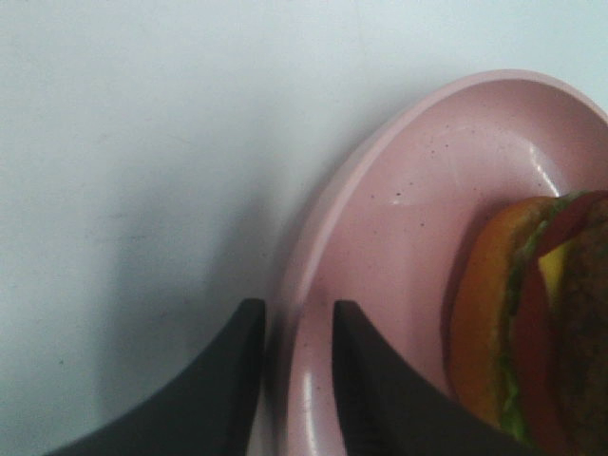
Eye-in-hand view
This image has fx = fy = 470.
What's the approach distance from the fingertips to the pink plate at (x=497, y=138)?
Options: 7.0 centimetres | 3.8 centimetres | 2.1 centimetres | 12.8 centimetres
7.0 centimetres
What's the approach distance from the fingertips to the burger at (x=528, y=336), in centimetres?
1.6 centimetres
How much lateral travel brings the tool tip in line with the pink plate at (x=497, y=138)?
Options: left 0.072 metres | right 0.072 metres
right 0.072 metres
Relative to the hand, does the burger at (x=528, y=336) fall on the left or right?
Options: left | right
right
